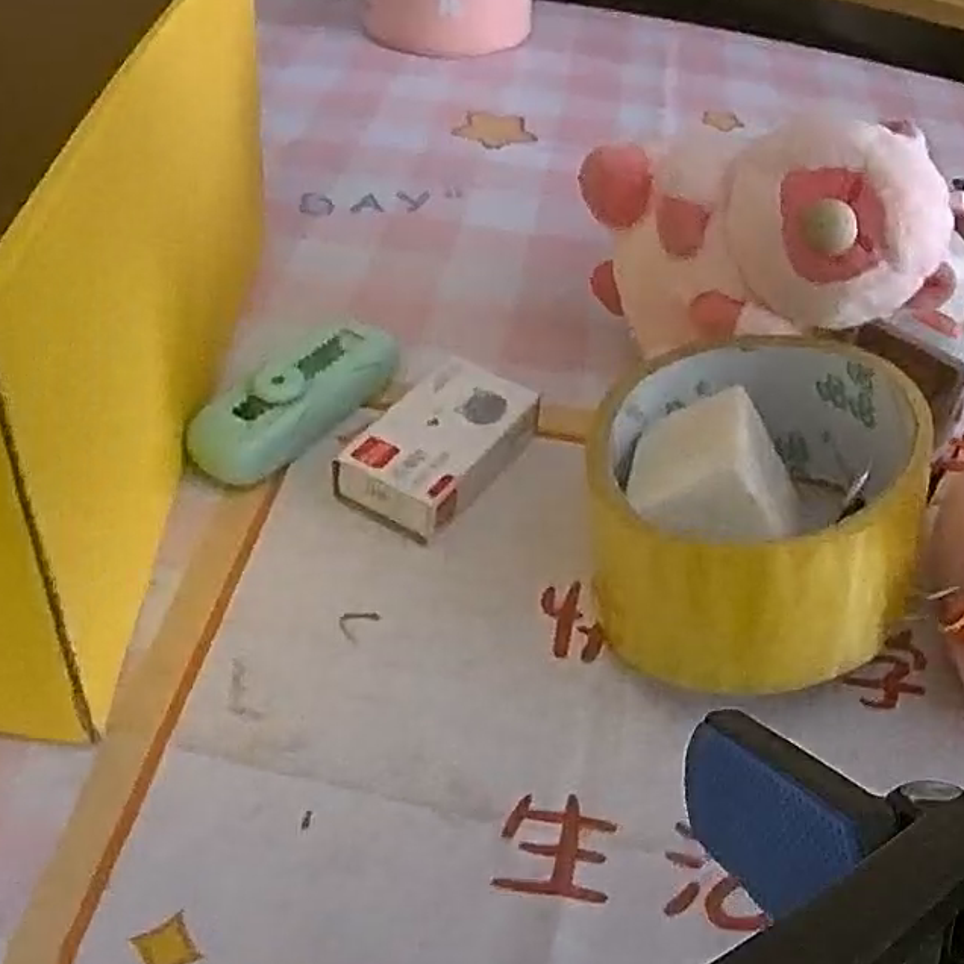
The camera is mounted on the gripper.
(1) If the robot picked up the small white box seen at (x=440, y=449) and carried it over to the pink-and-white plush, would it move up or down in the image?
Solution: Up.
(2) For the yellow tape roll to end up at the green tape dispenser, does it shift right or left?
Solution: Left.
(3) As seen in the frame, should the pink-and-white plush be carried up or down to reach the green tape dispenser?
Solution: Down.
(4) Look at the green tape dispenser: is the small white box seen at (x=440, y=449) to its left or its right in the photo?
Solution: Right.
